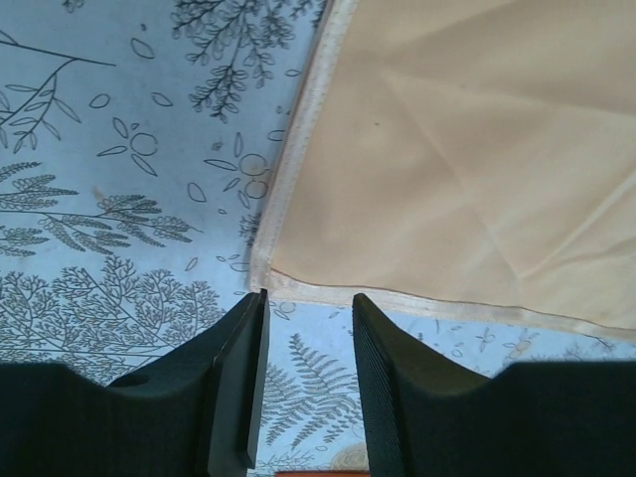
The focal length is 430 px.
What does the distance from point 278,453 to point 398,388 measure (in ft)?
0.74

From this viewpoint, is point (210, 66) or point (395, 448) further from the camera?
point (210, 66)

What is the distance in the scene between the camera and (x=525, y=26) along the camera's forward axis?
0.498ft

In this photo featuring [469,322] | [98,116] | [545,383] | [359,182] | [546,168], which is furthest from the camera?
[469,322]

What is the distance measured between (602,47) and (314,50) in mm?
115

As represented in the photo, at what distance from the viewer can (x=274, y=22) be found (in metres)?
0.13

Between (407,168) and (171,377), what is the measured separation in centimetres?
12.8

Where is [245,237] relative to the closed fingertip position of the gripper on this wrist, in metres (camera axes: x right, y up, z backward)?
(-0.025, 0.021, -0.021)

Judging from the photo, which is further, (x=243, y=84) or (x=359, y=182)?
(x=359, y=182)

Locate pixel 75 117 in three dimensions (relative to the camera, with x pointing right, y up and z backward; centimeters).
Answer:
(-7.5, 3.7, -13.0)

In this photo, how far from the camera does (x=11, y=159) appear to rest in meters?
0.13

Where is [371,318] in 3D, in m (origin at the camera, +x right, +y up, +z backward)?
(0.014, -0.021, -0.113)

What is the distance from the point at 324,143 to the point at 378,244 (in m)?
0.06

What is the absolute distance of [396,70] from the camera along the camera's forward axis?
148 mm

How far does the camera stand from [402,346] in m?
0.09

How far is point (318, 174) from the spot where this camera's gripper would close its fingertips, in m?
0.05

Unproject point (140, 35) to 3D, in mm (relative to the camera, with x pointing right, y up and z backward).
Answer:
(-51, 59, -123)

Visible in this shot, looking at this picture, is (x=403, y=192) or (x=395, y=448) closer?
(x=395, y=448)

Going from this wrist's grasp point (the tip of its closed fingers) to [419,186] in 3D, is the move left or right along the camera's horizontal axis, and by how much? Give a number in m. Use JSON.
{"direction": "right", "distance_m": 0.046}

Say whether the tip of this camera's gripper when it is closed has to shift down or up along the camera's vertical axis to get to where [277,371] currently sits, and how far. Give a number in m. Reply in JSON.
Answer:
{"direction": "down", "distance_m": 0.048}

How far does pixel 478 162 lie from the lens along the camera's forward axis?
0.18m

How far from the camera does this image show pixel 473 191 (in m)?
0.19

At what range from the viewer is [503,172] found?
186 millimetres

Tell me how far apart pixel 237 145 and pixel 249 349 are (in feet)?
0.24

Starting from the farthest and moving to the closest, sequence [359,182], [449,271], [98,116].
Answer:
[449,271] → [359,182] → [98,116]

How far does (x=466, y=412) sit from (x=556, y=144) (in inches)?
6.88

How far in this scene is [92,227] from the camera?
15.1 centimetres
